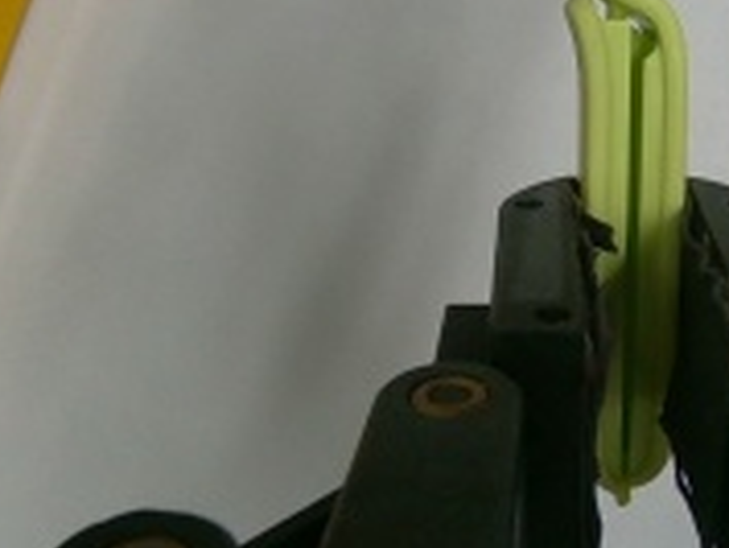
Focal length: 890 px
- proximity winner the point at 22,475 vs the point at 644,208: the point at 644,208
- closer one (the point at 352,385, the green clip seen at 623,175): the green clip seen at 623,175
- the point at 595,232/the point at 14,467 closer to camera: the point at 595,232
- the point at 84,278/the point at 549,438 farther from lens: the point at 84,278
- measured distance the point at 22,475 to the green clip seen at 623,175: 21 centimetres
